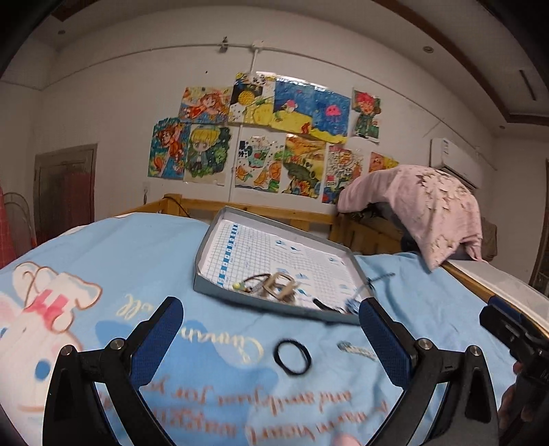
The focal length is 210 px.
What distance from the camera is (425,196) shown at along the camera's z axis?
0.597 m

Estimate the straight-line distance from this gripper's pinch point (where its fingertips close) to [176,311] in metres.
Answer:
0.058

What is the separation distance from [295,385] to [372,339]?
16.6 centimetres

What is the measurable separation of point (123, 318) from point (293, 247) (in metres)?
0.400

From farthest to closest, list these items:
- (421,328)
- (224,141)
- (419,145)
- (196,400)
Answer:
(419,145)
(224,141)
(421,328)
(196,400)

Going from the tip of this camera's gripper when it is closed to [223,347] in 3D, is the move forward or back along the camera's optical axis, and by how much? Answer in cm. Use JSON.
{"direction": "forward", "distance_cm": 9.8}

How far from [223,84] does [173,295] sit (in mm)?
1252

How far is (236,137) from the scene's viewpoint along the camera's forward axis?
1.111 metres

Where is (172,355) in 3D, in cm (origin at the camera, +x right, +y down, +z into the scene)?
(-10.8, 12.8, 18.9)

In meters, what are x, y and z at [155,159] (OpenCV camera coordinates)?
(-0.699, -0.484, 1.080)

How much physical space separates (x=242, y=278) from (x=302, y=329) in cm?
13.1

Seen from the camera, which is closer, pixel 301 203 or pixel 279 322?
pixel 279 322

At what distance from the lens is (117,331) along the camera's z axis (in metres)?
0.164

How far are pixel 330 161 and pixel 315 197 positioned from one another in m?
0.248

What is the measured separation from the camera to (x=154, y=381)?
5.90 inches

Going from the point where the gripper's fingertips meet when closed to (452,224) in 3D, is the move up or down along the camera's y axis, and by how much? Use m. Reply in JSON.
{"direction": "up", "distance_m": 0.083}

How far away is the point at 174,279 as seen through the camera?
28.5 centimetres

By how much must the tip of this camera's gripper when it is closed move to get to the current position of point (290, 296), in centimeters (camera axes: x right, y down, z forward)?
(3.1, 5.6, 19.4)

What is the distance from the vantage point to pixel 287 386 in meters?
0.197

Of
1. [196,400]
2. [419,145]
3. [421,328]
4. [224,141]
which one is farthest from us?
[419,145]

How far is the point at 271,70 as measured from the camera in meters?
1.001

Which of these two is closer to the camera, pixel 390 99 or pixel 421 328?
pixel 421 328

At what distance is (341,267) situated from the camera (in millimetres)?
509

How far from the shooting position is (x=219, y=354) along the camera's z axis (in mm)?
216

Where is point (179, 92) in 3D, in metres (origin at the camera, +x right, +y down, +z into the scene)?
(-0.559, -0.892, 0.974)

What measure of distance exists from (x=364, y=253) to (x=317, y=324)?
34.39 inches

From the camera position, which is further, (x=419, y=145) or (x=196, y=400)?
(x=419, y=145)
